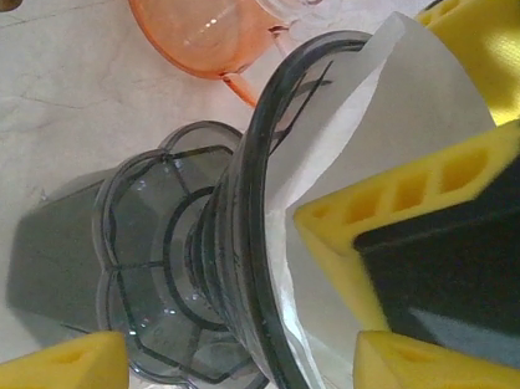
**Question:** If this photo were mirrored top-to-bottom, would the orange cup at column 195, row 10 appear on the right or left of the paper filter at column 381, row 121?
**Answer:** left

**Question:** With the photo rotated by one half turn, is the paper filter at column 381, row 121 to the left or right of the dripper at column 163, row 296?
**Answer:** left

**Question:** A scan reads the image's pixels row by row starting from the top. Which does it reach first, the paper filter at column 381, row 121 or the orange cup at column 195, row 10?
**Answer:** the orange cup

